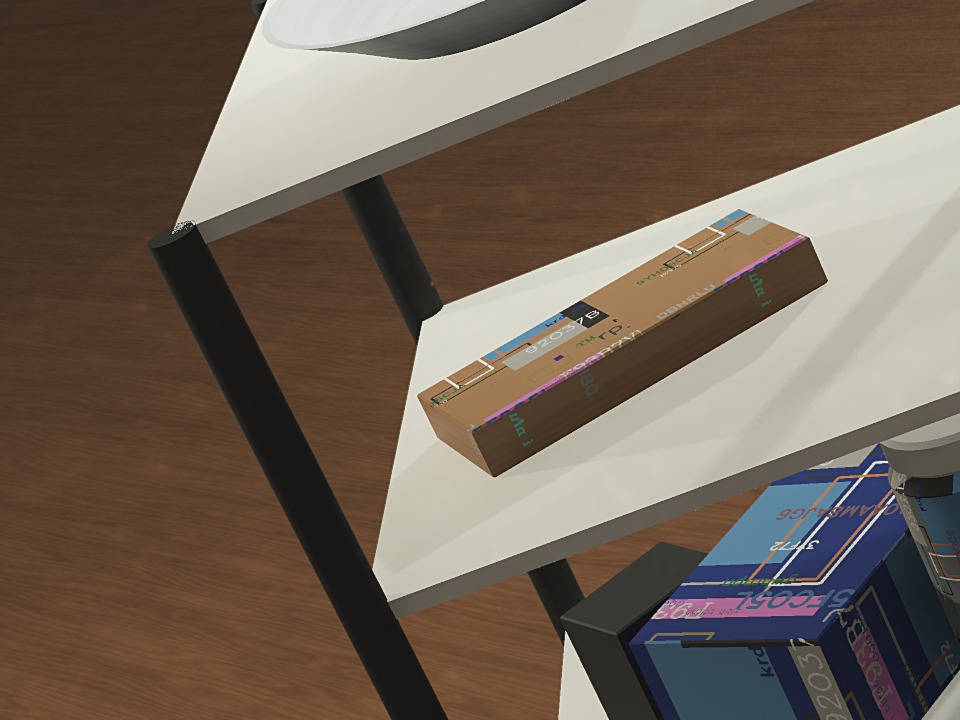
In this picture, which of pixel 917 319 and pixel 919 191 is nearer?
pixel 917 319

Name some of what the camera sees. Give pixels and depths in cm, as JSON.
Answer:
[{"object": "box", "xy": [621, 340], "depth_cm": 117.8}]

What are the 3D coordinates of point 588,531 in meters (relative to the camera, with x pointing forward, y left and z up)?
(1.098, -0.037, -0.058)

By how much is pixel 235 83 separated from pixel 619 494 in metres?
0.224

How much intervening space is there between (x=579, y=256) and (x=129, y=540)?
1314 millimetres

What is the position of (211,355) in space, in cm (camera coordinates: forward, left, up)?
(107.1, 8.9, 0.2)

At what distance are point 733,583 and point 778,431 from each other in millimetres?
135

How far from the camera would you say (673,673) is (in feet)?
3.970

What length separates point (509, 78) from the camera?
3.466 feet

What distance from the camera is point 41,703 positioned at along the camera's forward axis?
7.809 feet

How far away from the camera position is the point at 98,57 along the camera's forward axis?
4.157m

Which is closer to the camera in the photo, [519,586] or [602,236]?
[519,586]

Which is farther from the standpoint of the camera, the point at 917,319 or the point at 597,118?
the point at 597,118

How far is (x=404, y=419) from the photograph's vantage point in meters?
1.259

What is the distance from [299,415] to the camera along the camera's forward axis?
8.807ft

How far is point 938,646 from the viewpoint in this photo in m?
1.208

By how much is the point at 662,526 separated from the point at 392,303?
0.688 m

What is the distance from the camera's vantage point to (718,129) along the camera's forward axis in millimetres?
2874
